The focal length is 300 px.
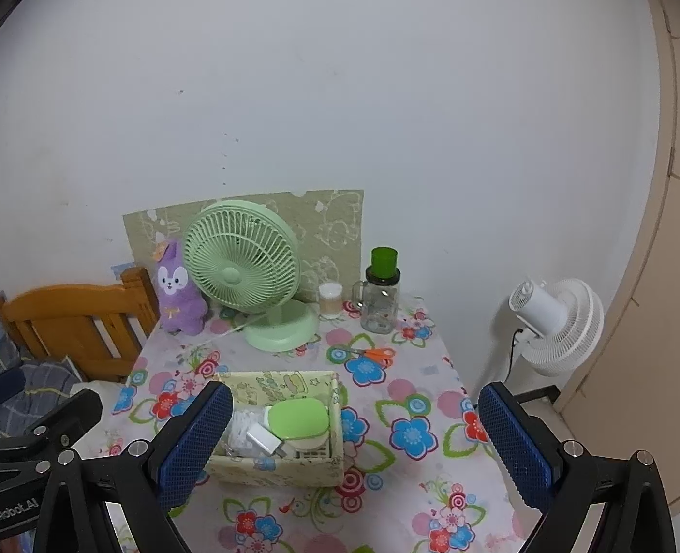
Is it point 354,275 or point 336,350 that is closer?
point 336,350

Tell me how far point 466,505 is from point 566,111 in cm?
90.2

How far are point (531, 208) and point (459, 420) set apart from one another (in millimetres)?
584

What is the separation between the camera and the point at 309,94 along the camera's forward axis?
515mm

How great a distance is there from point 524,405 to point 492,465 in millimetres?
1125

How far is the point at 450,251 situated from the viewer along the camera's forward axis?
2.378 feet

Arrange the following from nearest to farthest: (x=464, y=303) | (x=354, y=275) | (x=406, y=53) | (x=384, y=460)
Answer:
(x=384, y=460), (x=406, y=53), (x=354, y=275), (x=464, y=303)

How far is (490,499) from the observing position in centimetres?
30.5

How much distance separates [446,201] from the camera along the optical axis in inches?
25.86

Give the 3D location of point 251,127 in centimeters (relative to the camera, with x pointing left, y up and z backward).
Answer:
(18.3, 30.8, -53.9)

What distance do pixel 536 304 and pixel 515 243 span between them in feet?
0.62

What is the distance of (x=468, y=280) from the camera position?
2.543 feet

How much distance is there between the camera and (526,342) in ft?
2.29

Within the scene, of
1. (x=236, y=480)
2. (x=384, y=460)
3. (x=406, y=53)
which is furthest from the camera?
(x=406, y=53)

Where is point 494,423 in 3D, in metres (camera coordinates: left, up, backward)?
(-0.054, -0.051, -0.085)

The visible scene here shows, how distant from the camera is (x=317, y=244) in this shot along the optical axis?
691mm

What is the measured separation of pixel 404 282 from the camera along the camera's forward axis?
761mm

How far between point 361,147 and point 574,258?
78.1 cm

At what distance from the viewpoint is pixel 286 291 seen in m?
0.51

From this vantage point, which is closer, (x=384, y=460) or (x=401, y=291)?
(x=384, y=460)

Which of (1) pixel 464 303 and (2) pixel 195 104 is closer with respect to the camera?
(2) pixel 195 104

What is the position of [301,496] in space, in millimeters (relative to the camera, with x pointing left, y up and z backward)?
(60, -311, -338)

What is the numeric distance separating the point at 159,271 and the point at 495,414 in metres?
0.71
